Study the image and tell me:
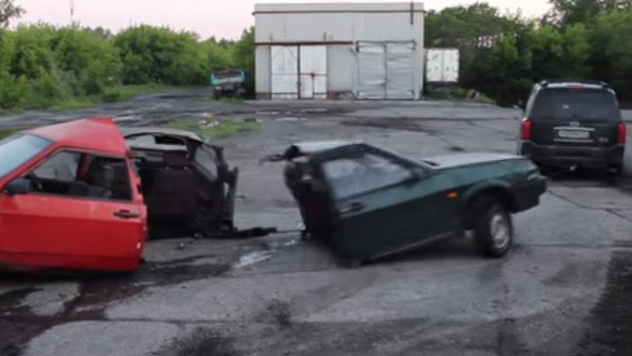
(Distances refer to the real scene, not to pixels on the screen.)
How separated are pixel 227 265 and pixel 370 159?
2.03 m

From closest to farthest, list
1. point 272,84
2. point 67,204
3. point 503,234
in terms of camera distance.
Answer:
point 67,204
point 503,234
point 272,84

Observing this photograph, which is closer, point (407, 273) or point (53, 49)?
point (407, 273)

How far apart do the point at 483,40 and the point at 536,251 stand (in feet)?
203

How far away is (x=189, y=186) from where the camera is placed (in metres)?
10.6

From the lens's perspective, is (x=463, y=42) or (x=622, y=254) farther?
(x=463, y=42)

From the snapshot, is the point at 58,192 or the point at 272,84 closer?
the point at 58,192

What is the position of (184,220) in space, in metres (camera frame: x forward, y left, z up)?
(10.89, 1.65, -0.53)

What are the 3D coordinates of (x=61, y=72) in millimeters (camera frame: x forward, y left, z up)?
(52102, 15245, 6293)

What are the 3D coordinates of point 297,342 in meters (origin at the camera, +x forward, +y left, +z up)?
(6.97, 0.15, -1.31)

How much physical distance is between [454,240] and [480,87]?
59.9 metres

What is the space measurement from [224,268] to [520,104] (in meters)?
11.3

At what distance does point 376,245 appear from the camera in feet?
31.5

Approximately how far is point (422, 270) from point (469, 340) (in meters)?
2.76

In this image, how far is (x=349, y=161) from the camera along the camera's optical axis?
9.60 meters

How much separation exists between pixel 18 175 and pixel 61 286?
1194 mm

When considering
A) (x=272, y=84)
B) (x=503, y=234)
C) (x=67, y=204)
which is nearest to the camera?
(x=67, y=204)

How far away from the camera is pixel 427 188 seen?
9.87 meters

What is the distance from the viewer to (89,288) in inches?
345

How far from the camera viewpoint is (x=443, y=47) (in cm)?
6341

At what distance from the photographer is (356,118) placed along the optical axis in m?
36.1

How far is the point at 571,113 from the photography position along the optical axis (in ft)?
55.6

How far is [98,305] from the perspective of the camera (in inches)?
320
